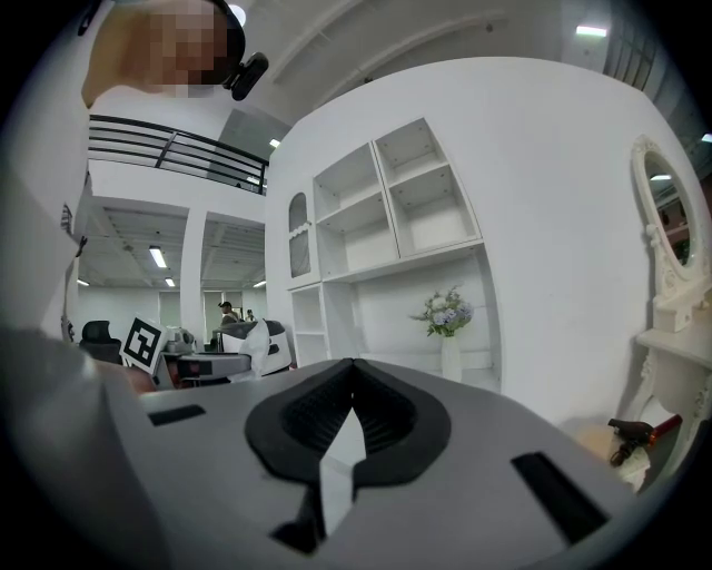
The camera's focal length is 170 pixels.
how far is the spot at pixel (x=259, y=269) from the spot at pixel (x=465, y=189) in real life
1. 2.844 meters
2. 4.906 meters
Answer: 2
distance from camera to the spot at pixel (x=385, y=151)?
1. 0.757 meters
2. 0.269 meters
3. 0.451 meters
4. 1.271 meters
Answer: 1
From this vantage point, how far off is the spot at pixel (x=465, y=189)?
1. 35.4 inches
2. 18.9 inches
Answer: 2
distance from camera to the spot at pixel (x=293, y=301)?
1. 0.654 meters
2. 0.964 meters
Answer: 2
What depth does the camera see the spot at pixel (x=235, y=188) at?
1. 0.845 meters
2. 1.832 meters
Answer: 2
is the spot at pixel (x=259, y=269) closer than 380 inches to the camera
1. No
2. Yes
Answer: 2
